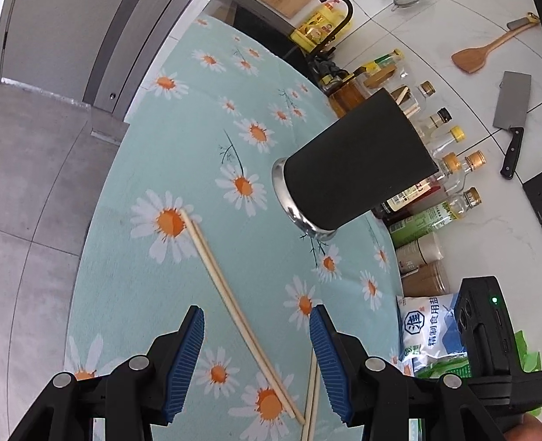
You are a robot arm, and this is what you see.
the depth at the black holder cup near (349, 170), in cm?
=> It's roughly 25.9 centimetres from the lens.
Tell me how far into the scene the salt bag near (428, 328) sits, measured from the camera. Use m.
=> 0.355 metres or so.
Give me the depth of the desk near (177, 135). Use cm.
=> That's 24.3 centimetres.
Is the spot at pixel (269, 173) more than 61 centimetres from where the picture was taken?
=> No
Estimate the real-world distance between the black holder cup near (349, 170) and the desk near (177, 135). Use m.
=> It comes to 0.170 metres.
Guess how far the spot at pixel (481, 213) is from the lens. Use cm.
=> It's 41.0 centimetres away.
